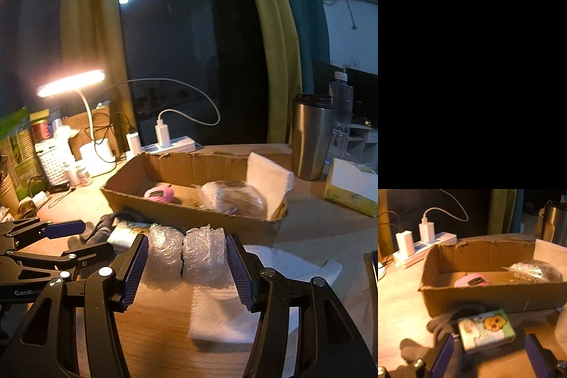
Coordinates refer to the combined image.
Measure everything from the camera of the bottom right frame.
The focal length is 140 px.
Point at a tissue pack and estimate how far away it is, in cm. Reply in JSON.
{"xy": [486, 333], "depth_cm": 16.3}
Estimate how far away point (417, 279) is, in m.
0.27
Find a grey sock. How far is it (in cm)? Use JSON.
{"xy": [435, 334], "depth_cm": 15.2}
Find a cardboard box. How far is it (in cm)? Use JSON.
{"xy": [489, 300], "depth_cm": 18.0}
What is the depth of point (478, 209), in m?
0.80
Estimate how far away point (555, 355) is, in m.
0.17
